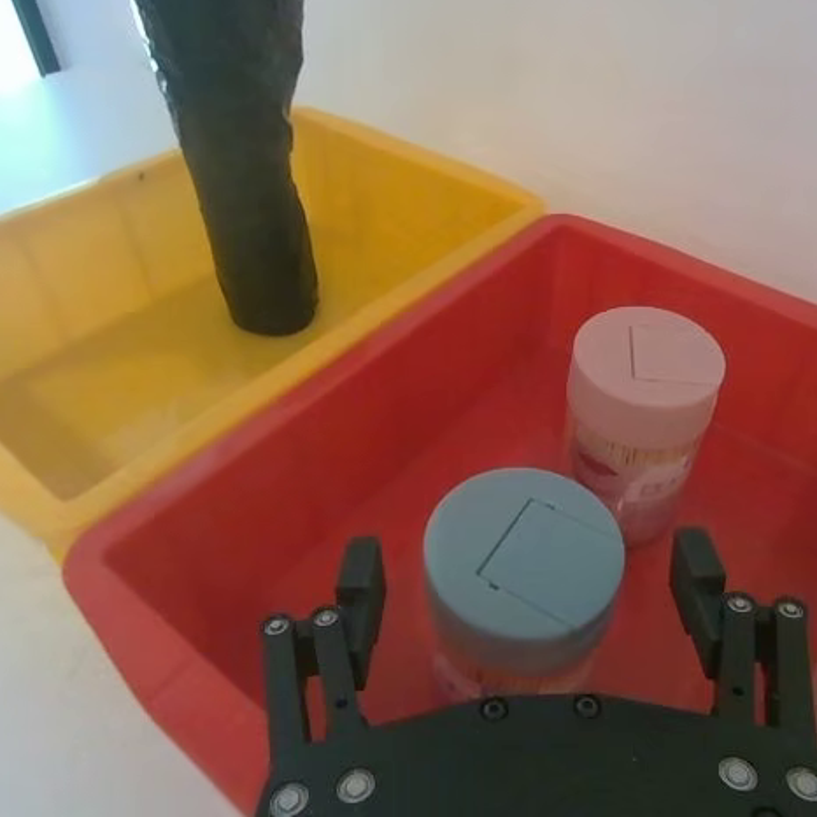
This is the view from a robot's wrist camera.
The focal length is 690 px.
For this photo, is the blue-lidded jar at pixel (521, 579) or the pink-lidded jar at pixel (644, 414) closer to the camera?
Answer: The blue-lidded jar is the nearer one.
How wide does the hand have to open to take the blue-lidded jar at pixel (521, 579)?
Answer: Probably around 1.8 in.
